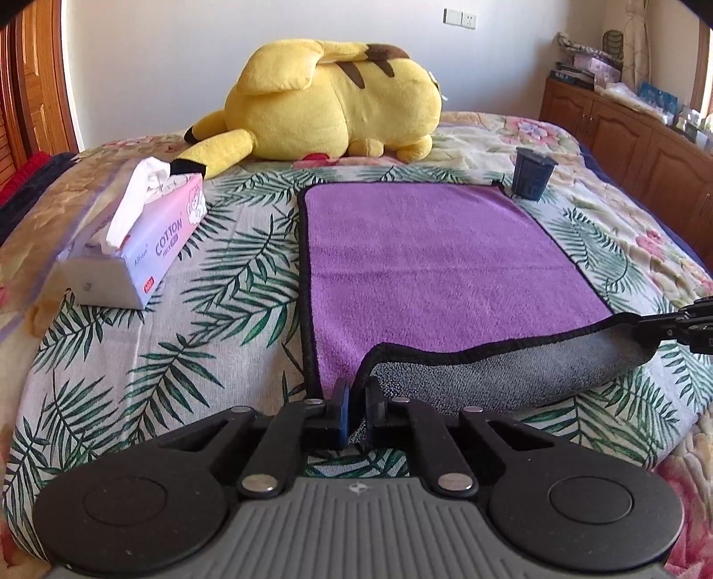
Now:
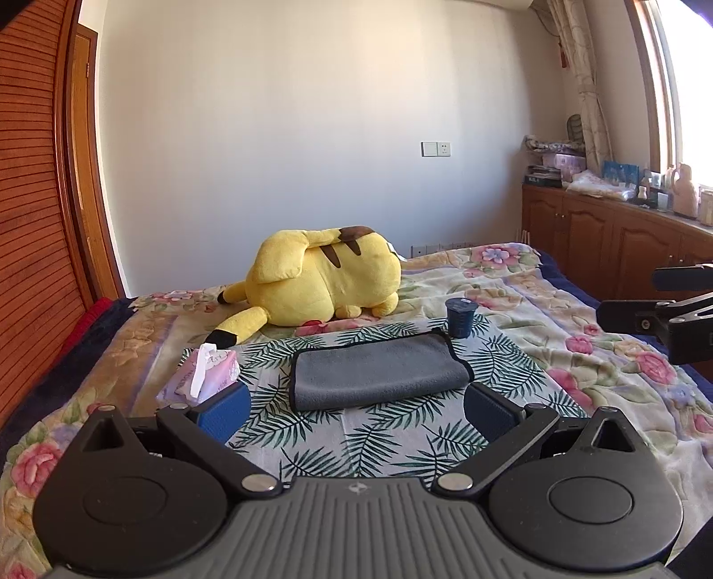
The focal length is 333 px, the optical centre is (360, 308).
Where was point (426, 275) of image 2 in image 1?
[455, 130]
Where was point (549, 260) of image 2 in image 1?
[588, 152]
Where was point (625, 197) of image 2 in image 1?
[665, 121]
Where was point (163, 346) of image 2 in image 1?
[102, 194]
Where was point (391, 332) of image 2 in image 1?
[437, 176]
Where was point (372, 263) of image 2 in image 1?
[409, 89]
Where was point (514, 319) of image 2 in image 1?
[576, 198]
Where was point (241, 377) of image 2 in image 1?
[207, 220]
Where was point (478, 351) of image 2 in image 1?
[557, 220]
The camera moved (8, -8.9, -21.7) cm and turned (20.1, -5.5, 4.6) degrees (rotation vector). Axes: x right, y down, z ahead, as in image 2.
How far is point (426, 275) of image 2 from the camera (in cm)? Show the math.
Match in image 1: (455, 130)
Lens distortion: too large to triangulate
Depth by eye ~ 101.2 cm
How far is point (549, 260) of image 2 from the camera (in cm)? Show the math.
Match in image 1: (588, 152)
Lens distortion: too large to triangulate
Depth by eye ~ 104.9 cm
